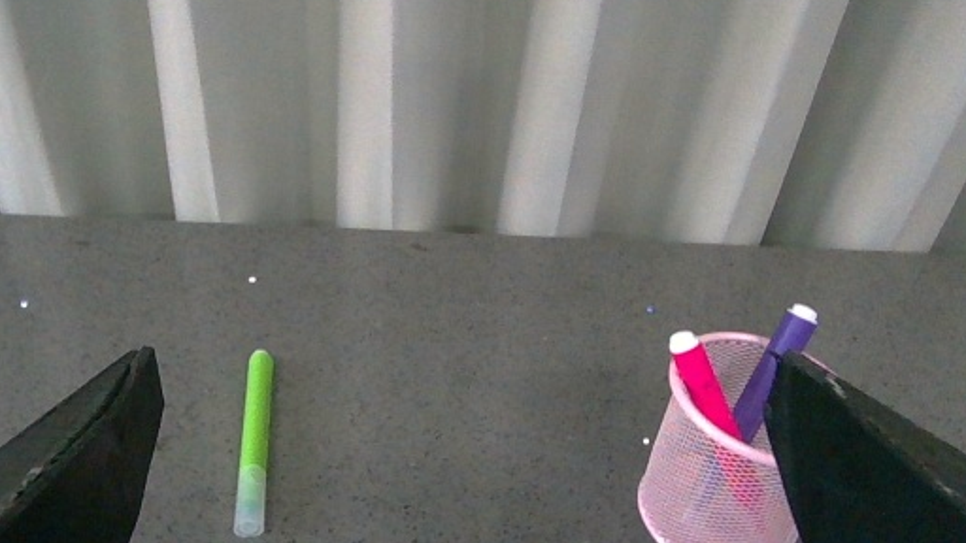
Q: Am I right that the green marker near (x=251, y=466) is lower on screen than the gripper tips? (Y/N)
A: Y.
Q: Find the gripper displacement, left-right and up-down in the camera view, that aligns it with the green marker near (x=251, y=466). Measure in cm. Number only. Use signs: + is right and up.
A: (-8.6, -26.2)
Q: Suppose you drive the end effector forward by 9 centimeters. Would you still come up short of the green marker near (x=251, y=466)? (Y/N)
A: Y.
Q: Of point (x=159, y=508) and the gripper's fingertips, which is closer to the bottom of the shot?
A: Point (x=159, y=508).
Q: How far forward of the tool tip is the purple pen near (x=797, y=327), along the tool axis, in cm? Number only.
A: 21.3
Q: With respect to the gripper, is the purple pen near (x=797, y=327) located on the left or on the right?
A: right
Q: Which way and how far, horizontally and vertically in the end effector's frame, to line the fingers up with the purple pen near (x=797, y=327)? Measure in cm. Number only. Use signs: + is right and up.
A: (19.0, -15.6)
